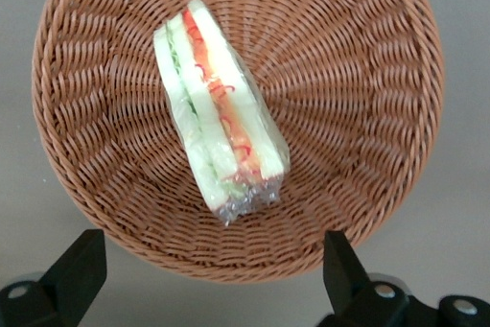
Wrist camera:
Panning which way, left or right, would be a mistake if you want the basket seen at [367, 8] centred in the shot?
Left
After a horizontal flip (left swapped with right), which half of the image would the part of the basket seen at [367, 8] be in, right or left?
Left
